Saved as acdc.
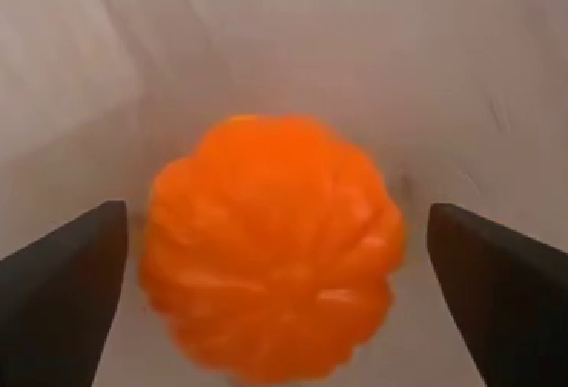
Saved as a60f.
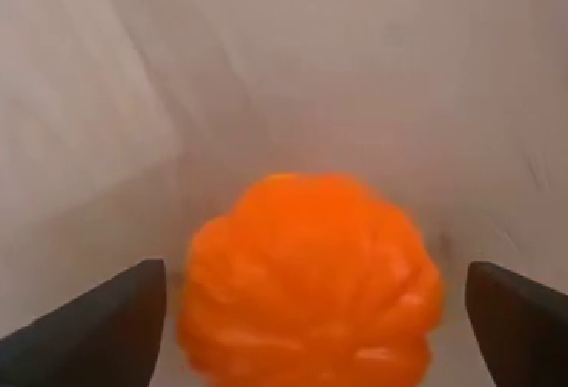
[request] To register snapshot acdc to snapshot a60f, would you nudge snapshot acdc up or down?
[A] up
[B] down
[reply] [B]
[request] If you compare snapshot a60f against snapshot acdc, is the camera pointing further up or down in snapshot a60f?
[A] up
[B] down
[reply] [A]
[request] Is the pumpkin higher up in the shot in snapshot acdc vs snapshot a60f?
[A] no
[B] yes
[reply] [B]
